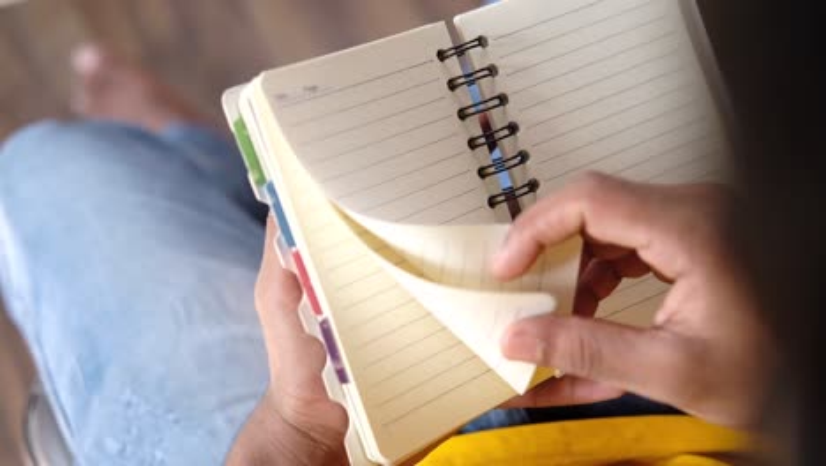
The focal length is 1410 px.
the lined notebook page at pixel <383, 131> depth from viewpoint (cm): 51.4
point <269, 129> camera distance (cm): 50.6
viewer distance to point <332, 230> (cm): 51.1
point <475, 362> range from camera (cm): 52.1
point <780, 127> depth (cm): 30.4
